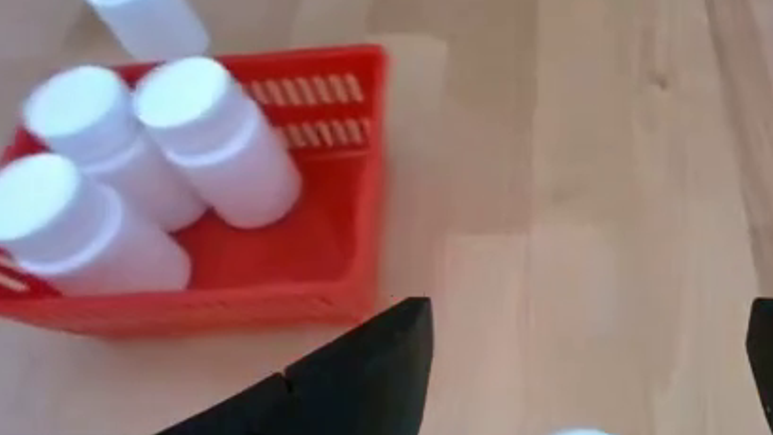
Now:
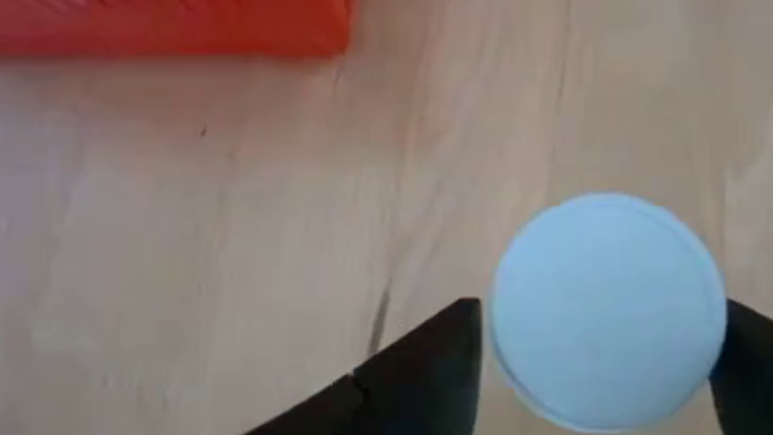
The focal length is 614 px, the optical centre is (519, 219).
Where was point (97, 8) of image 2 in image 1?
[204, 309]
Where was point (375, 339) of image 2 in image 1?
out of view
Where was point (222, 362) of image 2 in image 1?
out of view
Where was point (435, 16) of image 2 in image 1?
[434, 287]
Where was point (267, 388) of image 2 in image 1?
out of view
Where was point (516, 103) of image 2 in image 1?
[495, 349]
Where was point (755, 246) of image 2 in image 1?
out of view
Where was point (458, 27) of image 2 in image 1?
[451, 295]
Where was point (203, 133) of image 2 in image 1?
hidden
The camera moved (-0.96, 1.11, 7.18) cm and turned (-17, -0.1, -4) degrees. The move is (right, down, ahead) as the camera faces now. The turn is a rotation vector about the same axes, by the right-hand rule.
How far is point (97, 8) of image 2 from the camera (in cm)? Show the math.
In image 1: (204, 309)
Lens distortion: small
Corrected for the turn = (204, 309) rotated by (17, 0.1, 4) degrees = (204, 103)
Disparity in x = 204 - 97 = 107 px
Pixels from centre = 204 - 519 = -315 px
Depth = (focal length × move right - pixels from centre × move ahead) / disparity = (614 × (-0.96) - (-315) × 7.18) / 107 = (-589.44 - (-2261.7)) / 107 = 1672.26 / 107 = 15.6 cm
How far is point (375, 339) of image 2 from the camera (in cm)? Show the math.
In image 1: out of view, so can't triangulate
Depth ≈ 16.3 cm
